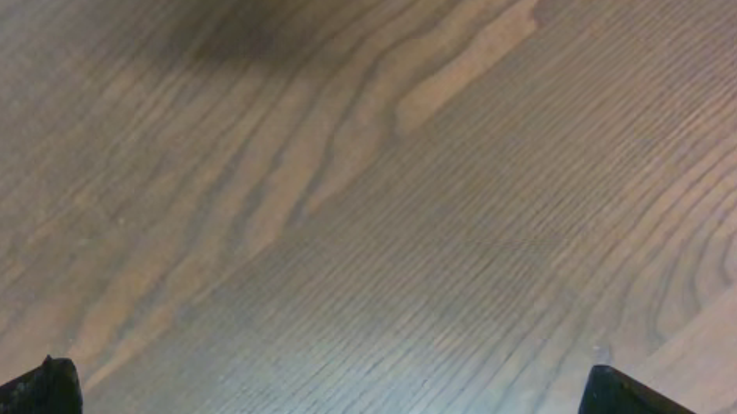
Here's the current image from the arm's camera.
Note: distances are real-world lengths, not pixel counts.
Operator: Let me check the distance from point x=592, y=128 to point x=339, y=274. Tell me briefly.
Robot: roughly 164 millimetres
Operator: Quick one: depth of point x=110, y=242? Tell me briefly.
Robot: 266 millimetres.
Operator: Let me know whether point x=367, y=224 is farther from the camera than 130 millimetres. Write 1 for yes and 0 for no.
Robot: 1
